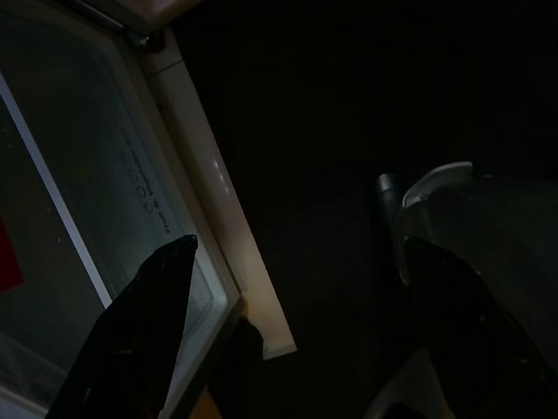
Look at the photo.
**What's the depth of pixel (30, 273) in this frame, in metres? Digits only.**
0.352

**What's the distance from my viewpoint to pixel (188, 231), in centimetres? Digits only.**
53.9

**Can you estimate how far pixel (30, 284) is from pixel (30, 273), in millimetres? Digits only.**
10

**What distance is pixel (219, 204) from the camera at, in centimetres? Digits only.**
61.0

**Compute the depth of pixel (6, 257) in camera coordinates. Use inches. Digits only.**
13.3

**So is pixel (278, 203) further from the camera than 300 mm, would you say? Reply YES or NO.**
YES

